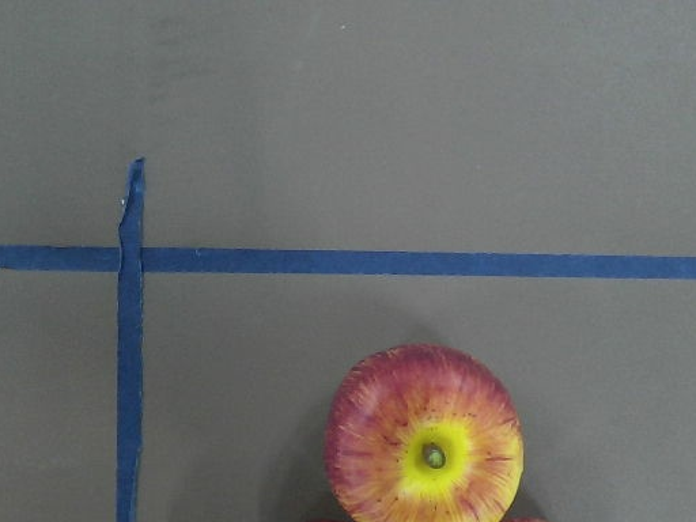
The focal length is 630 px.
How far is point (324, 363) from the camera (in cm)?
25.5
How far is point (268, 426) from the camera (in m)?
0.253
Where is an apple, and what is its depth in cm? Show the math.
Position in the image: (424, 441)
Edge pixels: (325, 459), (518, 422)
Size in pixels = sqrt((518 - 325)**2 + (459 - 422)**2) = 197 px
Real size ~ 6.4 cm
Depth = focal length * real size / size in pixels = 630 * 6.4 / 197 = 20.5 cm
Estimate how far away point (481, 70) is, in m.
0.261
